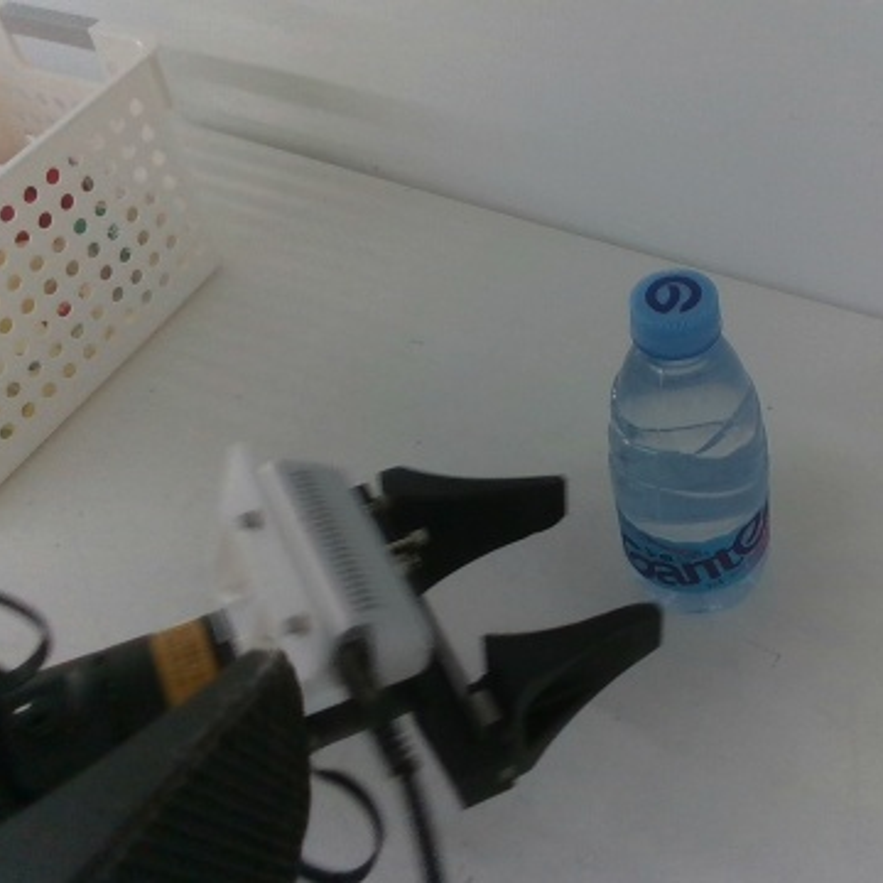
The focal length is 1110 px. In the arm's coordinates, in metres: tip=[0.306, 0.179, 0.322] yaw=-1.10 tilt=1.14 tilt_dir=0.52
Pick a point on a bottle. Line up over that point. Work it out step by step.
Bottle: at (692, 467)
Where the gripper would land: below the image
Gap right in the image: about 0.015 m
Gap up in the image: about 0.220 m
Image right, in the arm's axes = (cos(yaw), sin(yaw)) = (cos(-1.10), sin(-1.10)) = (0.454, -0.891)
Image up, in the arm's axes = (-sin(yaw), cos(yaw)) = (0.891, 0.454)
Move = gap right * image right + gap up * image up = 0.015 * (0.454, -0.891) + 0.220 * (0.891, 0.454) = (0.203, 0.087) m
Goal = tip + move = (0.306, 0.179) + (0.203, 0.087) = (0.509, 0.266) m
Length of the move = sqrt(0.203^2 + 0.087^2) = 0.221 m
Lined up before the move (within 0.02 m)? 0.221 >= 0.02, so no
